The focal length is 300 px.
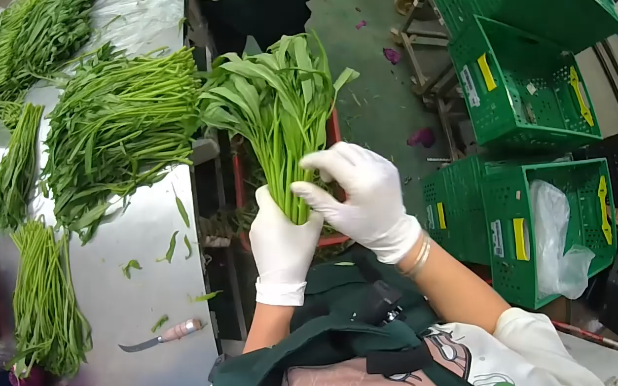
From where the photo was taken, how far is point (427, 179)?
140.3 cm

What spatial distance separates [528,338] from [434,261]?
0.140 metres

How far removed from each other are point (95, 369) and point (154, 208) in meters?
0.418

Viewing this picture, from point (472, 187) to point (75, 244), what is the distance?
121.9cm

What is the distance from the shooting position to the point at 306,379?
0.231 m

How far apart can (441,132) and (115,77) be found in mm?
1403

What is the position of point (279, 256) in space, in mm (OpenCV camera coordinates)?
(-32, 69, 327)

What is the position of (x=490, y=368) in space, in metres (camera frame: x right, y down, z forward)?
(0.155, 0.137, 0.187)

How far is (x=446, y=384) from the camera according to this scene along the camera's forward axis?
0.185m

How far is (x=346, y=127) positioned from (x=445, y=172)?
1.750ft

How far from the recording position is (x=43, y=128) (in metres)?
0.550

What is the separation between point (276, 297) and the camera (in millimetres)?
324

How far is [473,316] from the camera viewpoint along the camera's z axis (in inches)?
11.63

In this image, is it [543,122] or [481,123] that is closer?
[481,123]

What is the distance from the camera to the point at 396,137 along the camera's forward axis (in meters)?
1.460

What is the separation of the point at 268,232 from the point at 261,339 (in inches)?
5.11

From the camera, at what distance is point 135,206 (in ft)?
1.771

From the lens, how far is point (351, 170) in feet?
0.874

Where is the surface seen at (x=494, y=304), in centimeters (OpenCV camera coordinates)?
(22.9, 12.4, 29.8)
